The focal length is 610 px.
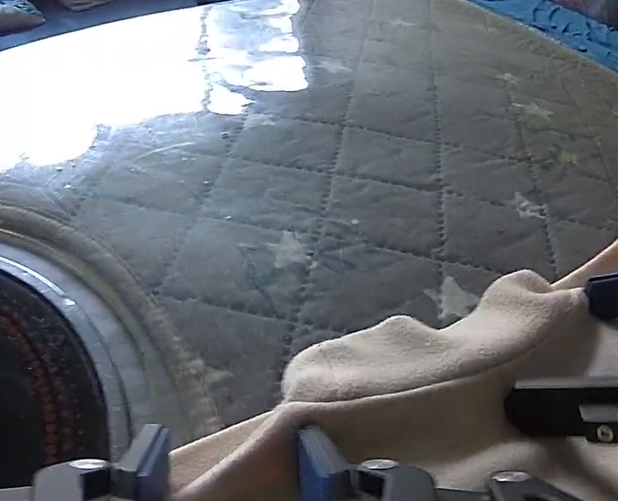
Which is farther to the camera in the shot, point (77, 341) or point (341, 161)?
point (341, 161)

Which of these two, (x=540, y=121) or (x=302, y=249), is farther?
(x=540, y=121)

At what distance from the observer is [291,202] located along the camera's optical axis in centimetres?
27.5

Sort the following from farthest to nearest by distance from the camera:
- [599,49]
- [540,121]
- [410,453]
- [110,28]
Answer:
1. [599,49]
2. [110,28]
3. [540,121]
4. [410,453]

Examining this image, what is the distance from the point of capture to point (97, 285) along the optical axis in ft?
0.737

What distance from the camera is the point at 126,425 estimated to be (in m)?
0.179

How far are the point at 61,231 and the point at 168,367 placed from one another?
0.301 ft

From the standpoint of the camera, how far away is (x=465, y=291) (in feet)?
0.786

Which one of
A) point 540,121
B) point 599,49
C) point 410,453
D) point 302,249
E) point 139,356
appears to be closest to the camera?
point 410,453

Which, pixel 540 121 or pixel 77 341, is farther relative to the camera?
pixel 540 121

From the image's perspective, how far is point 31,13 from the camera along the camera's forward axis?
1353 millimetres

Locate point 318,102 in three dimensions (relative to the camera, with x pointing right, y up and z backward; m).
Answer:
(0.007, 0.089, -0.358)

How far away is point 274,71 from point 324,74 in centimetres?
3.3

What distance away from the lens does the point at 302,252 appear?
0.814 feet

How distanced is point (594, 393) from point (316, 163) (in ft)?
0.602

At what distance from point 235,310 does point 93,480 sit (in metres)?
0.123

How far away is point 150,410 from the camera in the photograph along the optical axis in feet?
0.609

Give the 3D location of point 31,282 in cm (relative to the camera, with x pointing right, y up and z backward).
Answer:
(-11.1, -1.2, -22.4)

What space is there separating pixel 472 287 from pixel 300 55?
24.5 centimetres

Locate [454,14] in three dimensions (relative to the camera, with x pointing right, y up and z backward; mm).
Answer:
(144, 228, -541)

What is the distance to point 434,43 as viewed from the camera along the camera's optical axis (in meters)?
0.466

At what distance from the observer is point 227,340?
0.209m

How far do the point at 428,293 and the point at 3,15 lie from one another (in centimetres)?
147.2
